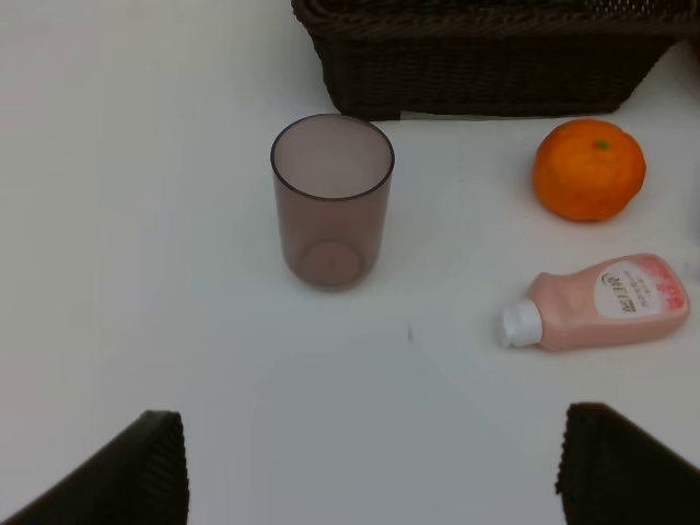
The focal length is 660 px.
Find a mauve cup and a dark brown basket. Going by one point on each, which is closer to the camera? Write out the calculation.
Mauve cup: at (330, 201), depth ~ 35.7 cm
Dark brown basket: at (492, 77), depth ~ 50.2 cm
Compare the depths: 35.7 < 50.2
Closer: mauve cup
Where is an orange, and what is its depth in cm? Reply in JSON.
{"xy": [590, 168], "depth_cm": 45.3}
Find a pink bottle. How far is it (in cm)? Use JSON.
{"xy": [602, 305], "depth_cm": 40.3}
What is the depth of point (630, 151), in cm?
46.0
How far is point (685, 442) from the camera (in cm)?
38.4
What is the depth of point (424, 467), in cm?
37.4
